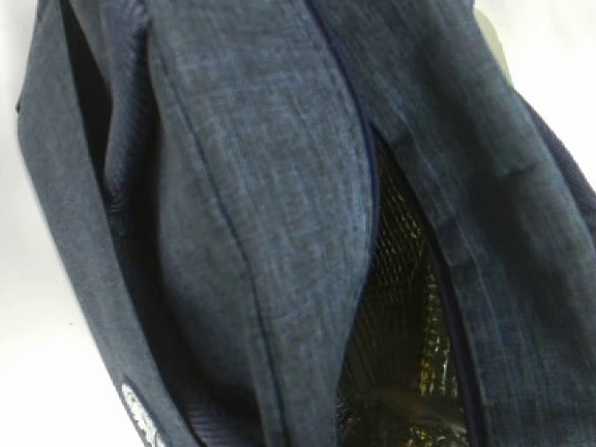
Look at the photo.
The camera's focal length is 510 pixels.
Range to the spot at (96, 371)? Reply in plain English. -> From the lens, the spot at (96, 371) is about 11.2 inches away.
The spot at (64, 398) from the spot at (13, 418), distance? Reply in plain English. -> The vector from the spot at (64, 398) to the spot at (13, 418) has a length of 1.0 inches.
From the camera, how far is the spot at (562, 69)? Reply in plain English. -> Along the camera's viewing axis, the spot at (562, 69) is 16.3 inches out.
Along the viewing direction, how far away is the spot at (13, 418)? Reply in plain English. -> The spot at (13, 418) is at a depth of 10.7 inches.
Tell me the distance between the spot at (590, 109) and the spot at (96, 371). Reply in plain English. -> The straight-line distance between the spot at (590, 109) and the spot at (96, 371) is 16.3 inches.
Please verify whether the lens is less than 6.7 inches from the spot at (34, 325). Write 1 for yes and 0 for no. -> 0
